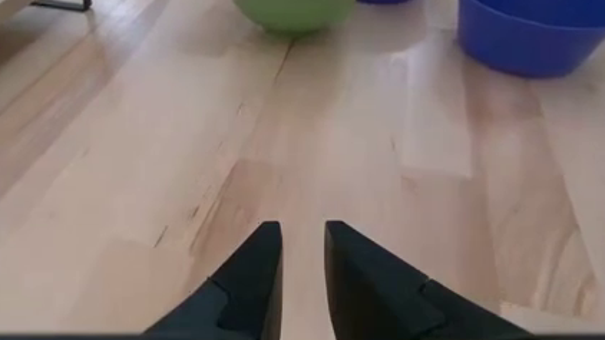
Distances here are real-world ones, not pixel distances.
1. So how far is point [296, 134] from point [498, 132]?
134 mm
2. I'm checking: point [296, 134] further than 150 mm from the camera?
yep
3. Along the viewing direction, how far away is point [102, 152]?
268 mm
